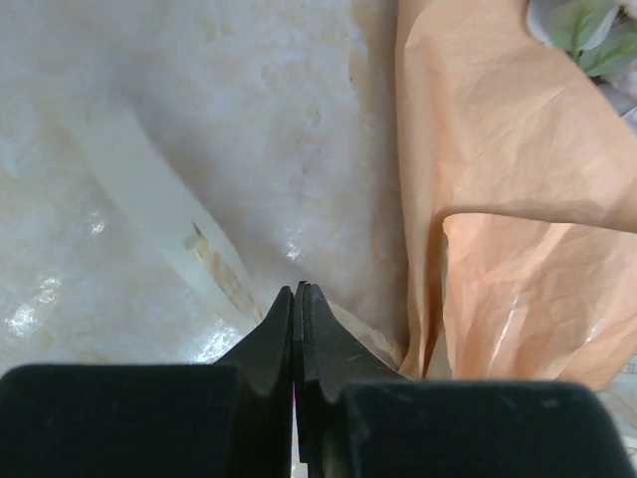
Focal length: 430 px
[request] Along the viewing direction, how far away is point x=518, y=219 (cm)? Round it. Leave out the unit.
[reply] 21
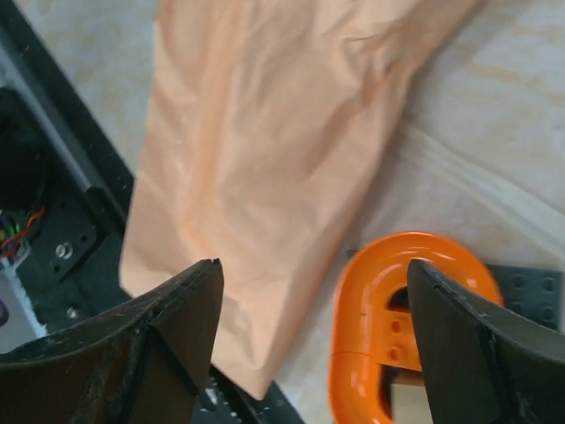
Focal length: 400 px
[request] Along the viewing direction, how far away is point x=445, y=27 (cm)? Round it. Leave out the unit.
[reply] 24
